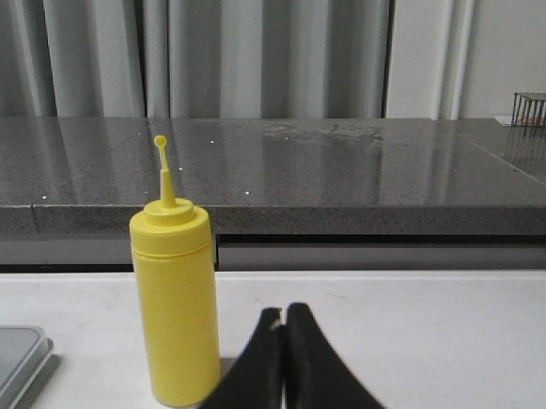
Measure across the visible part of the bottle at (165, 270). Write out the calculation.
Physical size ≈ 5.9 cm
Endpoints: (135, 274), (213, 266)
Size in pixels = √((213 - 135)² + (274 - 266)²) = 78 px
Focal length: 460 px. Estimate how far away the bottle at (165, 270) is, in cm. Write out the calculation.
Depth = focal length × physical size / size in pixels = 460 × 5.9 / 78 = 34.8 cm
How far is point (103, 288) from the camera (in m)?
0.58
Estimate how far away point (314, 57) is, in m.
1.12
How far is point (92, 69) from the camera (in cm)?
113.7
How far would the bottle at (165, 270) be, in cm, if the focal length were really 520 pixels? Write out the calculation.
Depth = focal length × physical size / size in pixels = 520 × 5.9 / 78 = 39.3 cm
